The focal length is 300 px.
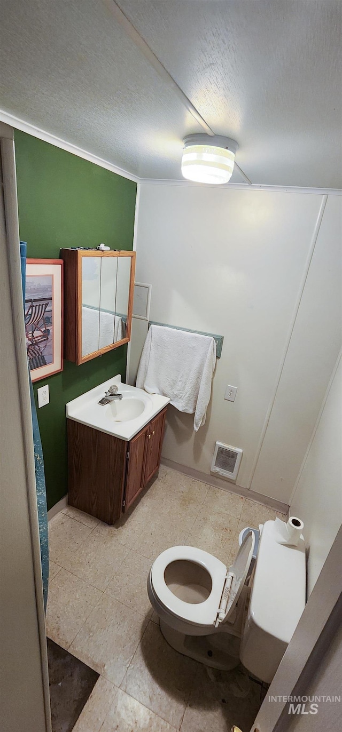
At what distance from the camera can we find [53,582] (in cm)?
168

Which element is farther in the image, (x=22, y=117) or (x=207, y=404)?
(x=207, y=404)

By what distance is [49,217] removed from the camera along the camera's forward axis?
58.1 inches

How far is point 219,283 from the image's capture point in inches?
81.0

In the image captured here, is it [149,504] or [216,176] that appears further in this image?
[149,504]

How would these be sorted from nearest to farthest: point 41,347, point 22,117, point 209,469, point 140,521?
point 22,117 → point 41,347 → point 140,521 → point 209,469

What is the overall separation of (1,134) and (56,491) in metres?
2.07

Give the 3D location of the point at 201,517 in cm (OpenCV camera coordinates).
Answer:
(23, 113, 224)

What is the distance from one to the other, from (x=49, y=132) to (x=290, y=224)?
134 cm

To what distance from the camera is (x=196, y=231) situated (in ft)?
6.64

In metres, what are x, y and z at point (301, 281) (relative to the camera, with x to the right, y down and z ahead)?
(0.81, -0.52, 1.86)

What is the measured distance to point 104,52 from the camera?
2.17ft

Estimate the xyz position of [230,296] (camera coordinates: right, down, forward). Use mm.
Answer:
(407, -473, 2057)

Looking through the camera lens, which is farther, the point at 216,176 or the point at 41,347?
the point at 41,347

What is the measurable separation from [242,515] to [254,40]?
8.21 feet

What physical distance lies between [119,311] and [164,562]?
1.55 meters

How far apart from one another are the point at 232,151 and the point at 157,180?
1043mm

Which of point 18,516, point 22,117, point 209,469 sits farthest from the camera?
point 209,469

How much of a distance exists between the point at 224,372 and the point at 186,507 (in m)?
1.08

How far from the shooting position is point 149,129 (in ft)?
3.60

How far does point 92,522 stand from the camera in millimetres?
2096

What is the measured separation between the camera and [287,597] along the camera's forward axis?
1144mm

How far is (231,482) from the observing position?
249 centimetres
